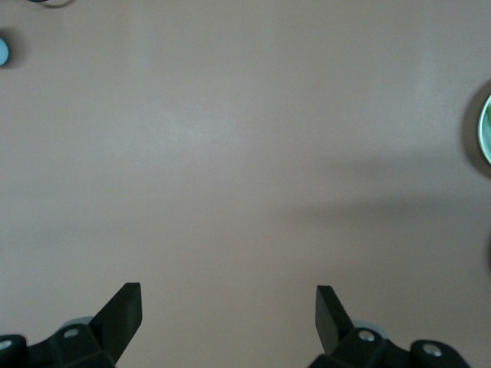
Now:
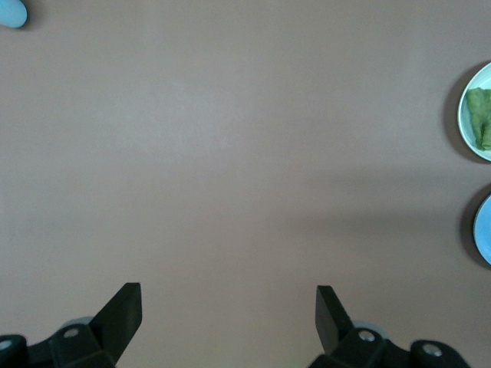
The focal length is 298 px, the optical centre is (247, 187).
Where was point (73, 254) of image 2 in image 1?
[64, 305]
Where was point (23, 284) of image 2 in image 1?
hidden
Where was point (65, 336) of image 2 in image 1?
on the gripper
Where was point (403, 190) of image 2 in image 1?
[421, 220]
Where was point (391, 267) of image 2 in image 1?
[413, 305]
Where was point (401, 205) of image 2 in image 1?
[420, 236]
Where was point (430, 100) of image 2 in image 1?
[446, 119]
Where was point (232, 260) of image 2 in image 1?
[235, 304]
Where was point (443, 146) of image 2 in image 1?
[463, 169]
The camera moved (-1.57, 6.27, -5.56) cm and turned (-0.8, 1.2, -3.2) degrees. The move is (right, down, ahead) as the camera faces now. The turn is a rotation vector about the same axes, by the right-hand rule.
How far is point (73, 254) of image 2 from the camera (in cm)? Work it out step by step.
Same point in image 1: (64, 305)
Lens distortion: small
Corrected for the turn = (64, 305) rotated by (0.8, -1.2, 3.2) degrees = (50, 291)
Shift in y = 291 - 254 = 37 px
Pixels from centre = 291 - 187 = 104 px
Depth = (focal length * move down - pixels from centre * move ahead) / shift = (298 * 6.27 - 104 * (-5.56)) / 37 = (1868.46 - (-578.24)) / 37 = 2446.7 / 37 = 66.1 cm
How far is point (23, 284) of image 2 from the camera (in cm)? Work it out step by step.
Same point in image 1: hidden, so can't triangulate
Depth by eye: about 68.0 cm
